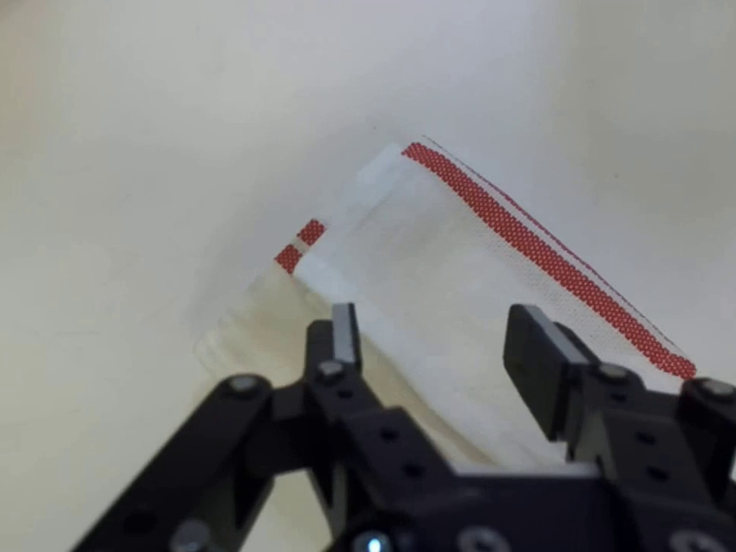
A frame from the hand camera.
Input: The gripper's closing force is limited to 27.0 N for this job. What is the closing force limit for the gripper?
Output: The closing force limit is 27.0 N.
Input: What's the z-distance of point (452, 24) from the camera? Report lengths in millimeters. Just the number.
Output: 264
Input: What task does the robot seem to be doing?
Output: It seems to be handling or folding a cloth on a flat surface.
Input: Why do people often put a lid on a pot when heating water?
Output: A lid keeps heat and steam in, so the water boils sooner.
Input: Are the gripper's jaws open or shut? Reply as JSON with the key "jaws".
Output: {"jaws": "open"}
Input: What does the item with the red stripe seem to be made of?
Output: It seems to be made of woven fabric.
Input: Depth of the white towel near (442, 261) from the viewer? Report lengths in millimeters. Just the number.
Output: 261
